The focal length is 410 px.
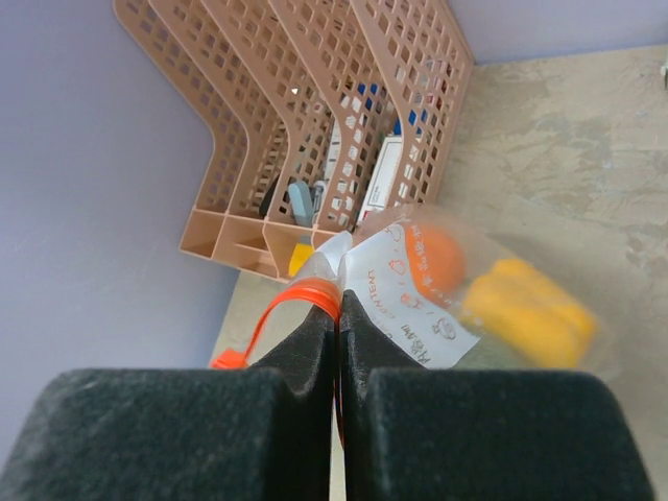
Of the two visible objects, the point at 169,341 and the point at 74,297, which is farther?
the point at 169,341

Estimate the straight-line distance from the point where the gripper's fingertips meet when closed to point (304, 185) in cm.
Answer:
36.8

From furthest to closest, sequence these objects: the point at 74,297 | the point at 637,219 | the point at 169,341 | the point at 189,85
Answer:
the point at 169,341 → the point at 189,85 → the point at 74,297 → the point at 637,219

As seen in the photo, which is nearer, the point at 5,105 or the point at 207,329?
the point at 5,105

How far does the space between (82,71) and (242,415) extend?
1.880ft

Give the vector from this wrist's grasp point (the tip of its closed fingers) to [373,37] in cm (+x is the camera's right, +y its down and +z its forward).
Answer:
(2.8, -19.7, 18.7)

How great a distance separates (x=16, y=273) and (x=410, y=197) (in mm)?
443

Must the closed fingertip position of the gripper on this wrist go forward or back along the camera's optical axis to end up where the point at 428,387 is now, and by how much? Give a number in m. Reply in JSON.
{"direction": "back", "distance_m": 0.116}

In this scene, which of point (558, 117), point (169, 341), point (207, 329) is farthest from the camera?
point (207, 329)

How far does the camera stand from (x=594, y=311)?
348 mm

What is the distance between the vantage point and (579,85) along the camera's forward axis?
40.7 cm

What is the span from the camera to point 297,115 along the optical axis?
50.1 centimetres

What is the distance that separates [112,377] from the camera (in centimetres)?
3.5

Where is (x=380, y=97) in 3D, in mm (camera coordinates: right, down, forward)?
(47, -190, 491)

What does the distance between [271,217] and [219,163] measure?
0.174m

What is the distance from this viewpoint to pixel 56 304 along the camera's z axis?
0.486 m

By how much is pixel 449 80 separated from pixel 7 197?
49.6cm

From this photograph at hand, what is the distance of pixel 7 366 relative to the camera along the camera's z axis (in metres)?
0.458

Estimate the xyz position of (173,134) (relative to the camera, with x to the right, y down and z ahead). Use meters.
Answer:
(-0.232, -0.169, 0.564)

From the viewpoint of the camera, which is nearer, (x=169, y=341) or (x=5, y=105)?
(x=5, y=105)

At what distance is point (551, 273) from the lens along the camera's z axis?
0.376 metres

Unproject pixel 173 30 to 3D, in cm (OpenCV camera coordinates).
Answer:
(-18.6, -25.0, 45.0)

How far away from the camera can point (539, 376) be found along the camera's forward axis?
0.114 ft

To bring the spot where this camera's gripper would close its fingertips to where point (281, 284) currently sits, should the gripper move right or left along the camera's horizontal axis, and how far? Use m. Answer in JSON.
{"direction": "left", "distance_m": 0.082}

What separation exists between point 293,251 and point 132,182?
0.768 feet

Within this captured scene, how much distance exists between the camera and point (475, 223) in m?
0.431

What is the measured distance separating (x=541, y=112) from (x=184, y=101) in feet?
1.495
